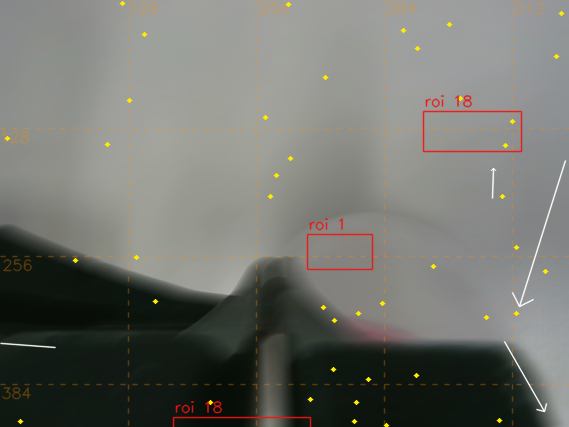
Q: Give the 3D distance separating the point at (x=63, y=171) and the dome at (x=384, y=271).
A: 44.4 centimeters.
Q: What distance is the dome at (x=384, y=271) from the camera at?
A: 31.2 centimeters.
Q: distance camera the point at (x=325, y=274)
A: 33.4 centimeters.
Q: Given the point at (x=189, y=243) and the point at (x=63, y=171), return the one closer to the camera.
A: The point at (x=189, y=243).
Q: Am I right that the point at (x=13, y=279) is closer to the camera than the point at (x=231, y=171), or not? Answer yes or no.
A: Yes.
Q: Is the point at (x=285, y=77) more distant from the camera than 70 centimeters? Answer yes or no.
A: No.
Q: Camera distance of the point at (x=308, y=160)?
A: 35.3 centimeters.
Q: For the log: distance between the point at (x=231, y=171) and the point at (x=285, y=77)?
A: 11.3 centimeters.
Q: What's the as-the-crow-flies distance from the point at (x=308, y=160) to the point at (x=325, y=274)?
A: 11.0 centimeters.
